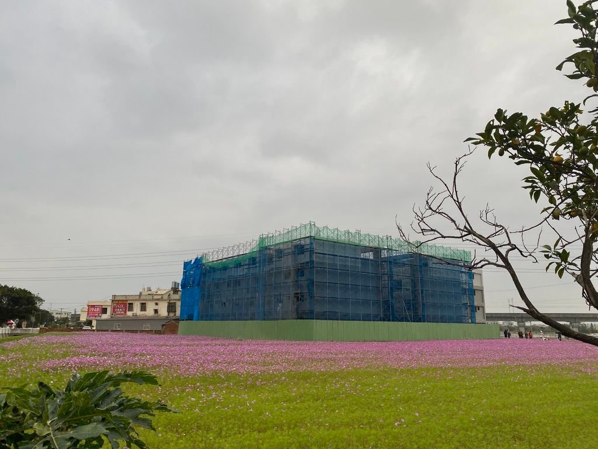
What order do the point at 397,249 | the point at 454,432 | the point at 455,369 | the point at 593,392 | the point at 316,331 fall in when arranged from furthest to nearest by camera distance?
the point at 397,249, the point at 316,331, the point at 455,369, the point at 593,392, the point at 454,432

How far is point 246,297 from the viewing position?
51.9m

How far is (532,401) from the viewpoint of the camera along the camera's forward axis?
11.9 m

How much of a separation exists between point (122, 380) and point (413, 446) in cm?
715

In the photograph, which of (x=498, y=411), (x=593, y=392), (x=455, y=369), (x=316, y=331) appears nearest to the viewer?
(x=498, y=411)

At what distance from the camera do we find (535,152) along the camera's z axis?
3545 mm

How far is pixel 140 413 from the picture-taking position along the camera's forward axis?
7.72 ft

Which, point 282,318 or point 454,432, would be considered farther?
point 282,318

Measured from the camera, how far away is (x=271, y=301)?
47000 millimetres

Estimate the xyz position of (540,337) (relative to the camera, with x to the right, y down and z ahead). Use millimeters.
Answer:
(36658, 17154, 65375)

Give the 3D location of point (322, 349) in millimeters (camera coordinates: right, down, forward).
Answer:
(1562, 8233, 28438)

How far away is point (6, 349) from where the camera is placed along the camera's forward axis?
80.3 ft

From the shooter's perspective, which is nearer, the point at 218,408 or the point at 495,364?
the point at 218,408

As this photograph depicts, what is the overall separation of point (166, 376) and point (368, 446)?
9.56 m

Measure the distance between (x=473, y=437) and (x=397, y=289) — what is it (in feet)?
138

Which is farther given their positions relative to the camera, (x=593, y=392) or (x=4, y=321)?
(x=4, y=321)

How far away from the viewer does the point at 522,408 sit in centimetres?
1102

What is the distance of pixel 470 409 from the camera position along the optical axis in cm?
1071

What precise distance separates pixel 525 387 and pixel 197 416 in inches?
419

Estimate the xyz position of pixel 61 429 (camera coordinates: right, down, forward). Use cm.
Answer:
(-118, 102, 214)

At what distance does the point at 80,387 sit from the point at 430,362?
21.4 m

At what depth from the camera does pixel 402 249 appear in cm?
5088

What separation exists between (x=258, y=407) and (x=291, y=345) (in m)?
21.1
